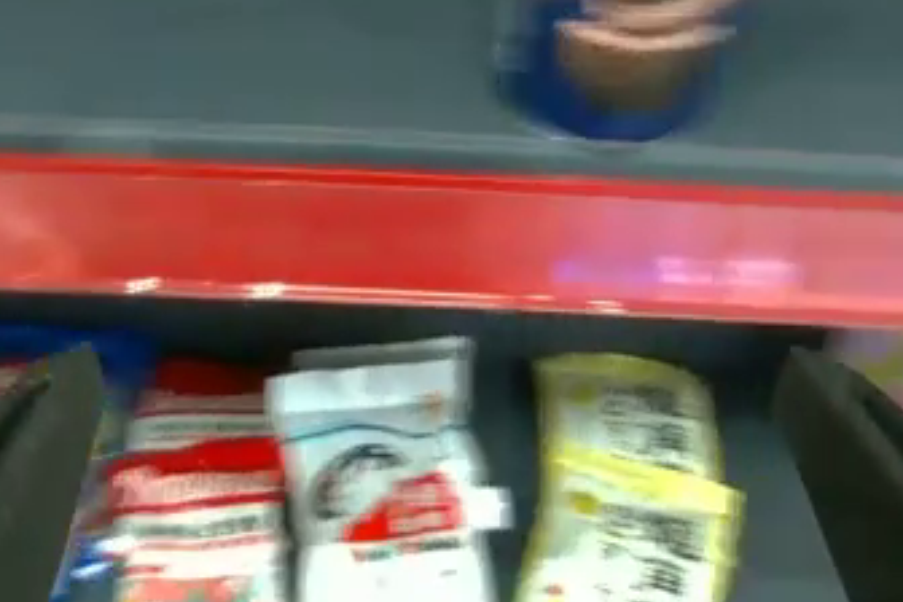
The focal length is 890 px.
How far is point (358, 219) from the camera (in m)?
0.256
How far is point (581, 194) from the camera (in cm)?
25.2
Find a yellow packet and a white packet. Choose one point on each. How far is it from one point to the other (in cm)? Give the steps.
Yellow packet: pixel (630, 552), depth: about 62.8 cm
White packet: pixel (399, 597), depth: about 60.4 cm
Difference in the image plane: about 16.7 cm
Depth difference = 62.8 - 60.4 = 2.4 cm
Distance = sqrt(difference in the image plane^2 + depth difference^2) = sqrt(16.7^2 + 2.4^2) = 16.9 cm
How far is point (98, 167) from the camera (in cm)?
25.0
